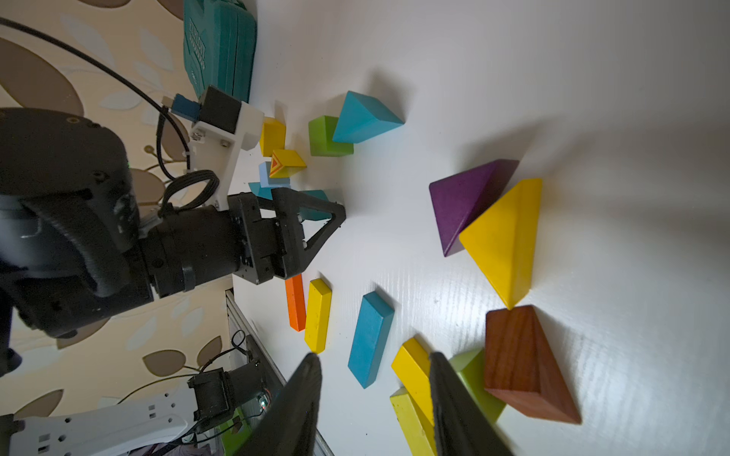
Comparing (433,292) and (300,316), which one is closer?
(433,292)

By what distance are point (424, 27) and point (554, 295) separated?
0.165 metres

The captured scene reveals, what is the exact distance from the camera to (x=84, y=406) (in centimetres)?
61.0

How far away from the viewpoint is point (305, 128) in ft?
0.915

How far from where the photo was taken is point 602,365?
0.120 m

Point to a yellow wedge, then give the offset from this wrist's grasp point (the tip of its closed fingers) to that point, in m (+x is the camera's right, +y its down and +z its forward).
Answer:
(506, 240), offset (0.063, -0.044, 0.024)

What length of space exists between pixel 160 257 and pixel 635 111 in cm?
27.7

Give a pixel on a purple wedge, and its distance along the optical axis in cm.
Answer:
(466, 201), 12.9 cm

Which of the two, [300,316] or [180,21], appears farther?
[180,21]

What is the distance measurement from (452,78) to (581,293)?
12.7 cm

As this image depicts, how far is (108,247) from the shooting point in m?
0.139

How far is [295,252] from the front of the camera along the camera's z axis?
20.8 centimetres

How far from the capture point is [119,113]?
51.4 centimetres

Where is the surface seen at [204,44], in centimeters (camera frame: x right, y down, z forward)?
(-25.8, -26.2, 39.9)

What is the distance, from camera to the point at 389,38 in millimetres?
183

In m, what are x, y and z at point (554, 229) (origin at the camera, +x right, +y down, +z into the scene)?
(0.092, 0.002, 0.127)

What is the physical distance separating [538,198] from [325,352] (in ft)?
0.924

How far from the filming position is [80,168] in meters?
0.134

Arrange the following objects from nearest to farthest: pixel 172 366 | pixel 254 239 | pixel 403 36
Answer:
pixel 403 36, pixel 254 239, pixel 172 366
